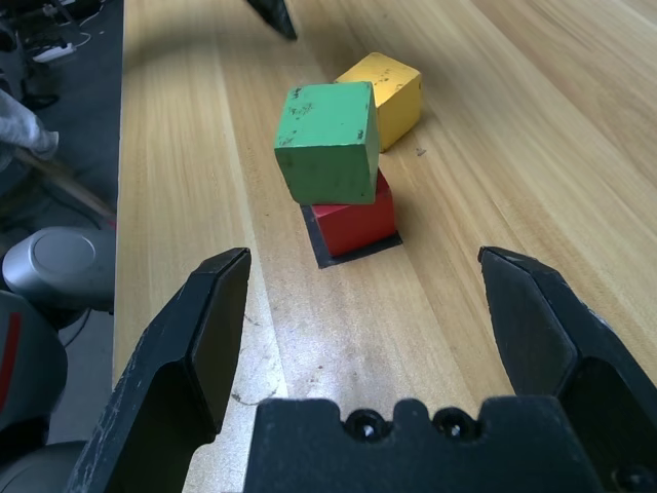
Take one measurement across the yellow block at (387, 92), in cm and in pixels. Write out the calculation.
True size ≈ 5.4 cm
Edges: (365, 57), (411, 128)
Size in pixels = √((411 − 365)² + (128 − 57)²) = 85 px
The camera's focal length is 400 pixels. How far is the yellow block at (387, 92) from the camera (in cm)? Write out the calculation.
Distance from the camera = focal length × true size ÷ size in pixels = 400 × 5.4 ÷ 85 = 25.4 cm
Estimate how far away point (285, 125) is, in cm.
17.9
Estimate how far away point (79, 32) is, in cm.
227.0
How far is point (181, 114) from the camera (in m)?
0.319
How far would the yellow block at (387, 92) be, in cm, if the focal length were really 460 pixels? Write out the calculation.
Distance from the camera = focal length × true size ÷ size in pixels = 460 × 5.4 ÷ 85 = 29.2 cm
